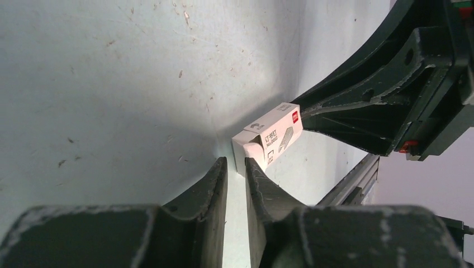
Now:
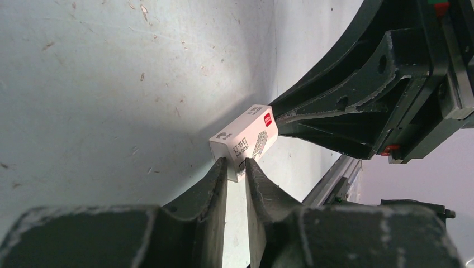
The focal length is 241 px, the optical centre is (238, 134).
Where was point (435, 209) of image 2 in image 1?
[453, 225]
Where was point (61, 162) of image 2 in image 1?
[111, 142]
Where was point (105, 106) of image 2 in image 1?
[149, 97]
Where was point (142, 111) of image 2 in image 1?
[178, 105]
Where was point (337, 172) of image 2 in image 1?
[352, 182]
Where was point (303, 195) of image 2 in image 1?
[316, 199]
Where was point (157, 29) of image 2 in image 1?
[196, 32]
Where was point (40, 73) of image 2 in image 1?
[102, 66]
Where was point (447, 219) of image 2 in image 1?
[465, 235]
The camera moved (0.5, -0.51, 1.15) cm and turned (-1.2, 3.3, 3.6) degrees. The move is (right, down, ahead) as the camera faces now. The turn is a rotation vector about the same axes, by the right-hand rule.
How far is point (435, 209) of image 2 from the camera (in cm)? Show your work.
Same point in image 1: (453, 225)
Lens distortion: small
Without the rotation = (453, 225) rotated by (1.2, -3.3, -3.6) degrees = (433, 203)
Shift in y = 203 − 209 = -6 px, too small to triangulate
Depth by eye ≈ 29.9 cm
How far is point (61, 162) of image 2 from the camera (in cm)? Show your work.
Same point in image 1: (111, 142)
Lens distortion: small
Without the rotation = (111, 142) rotated by (1.2, -3.3, -3.6) degrees = (93, 146)
Shift in x = 93 − 61 = 32 px
Pixels from centre = 93 − 238 = -145 px
Depth = (focal length × move right − pixels from centre × move ahead) / shift = (241 × 0.5 − (-145) × 1.15) / 32 = (120.5 − (-166.75)) / 32 = 287.25 / 32 = 9.0 cm
